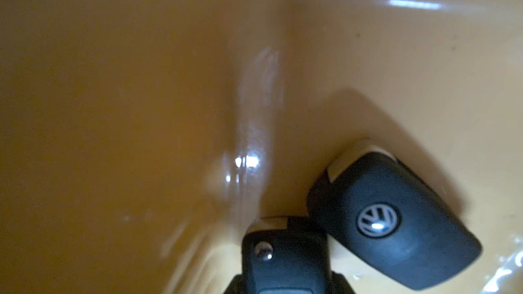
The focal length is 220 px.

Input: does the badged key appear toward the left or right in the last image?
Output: right
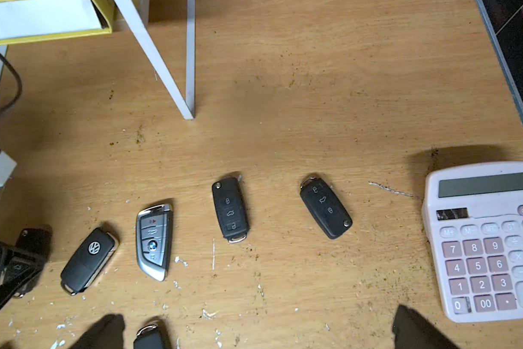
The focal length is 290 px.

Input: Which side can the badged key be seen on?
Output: left
